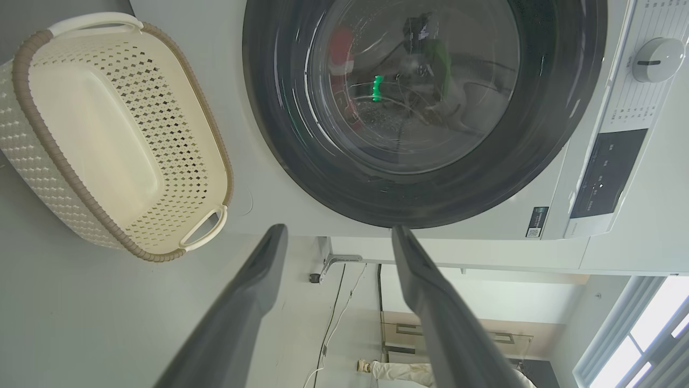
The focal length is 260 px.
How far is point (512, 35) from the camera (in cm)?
33.5
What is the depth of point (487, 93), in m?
0.38
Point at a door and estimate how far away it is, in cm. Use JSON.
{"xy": [549, 134], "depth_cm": 32.4}
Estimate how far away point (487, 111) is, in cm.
38.5
